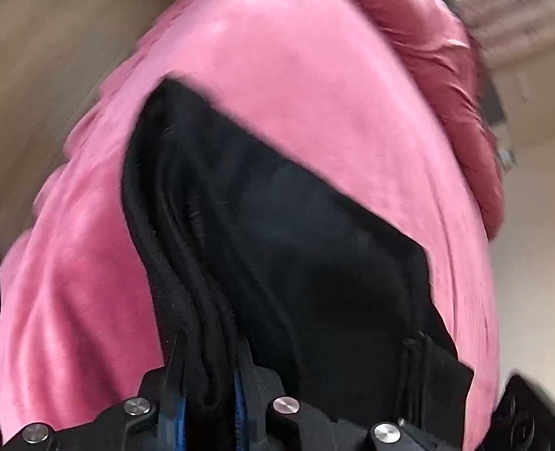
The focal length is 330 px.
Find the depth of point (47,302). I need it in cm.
13.0 cm
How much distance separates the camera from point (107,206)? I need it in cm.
16.4 cm
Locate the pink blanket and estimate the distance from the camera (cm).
(271,36), 34.8 cm
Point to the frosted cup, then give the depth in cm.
no frosted cup in this image
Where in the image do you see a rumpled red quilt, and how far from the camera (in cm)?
(423,54), 98.6 cm
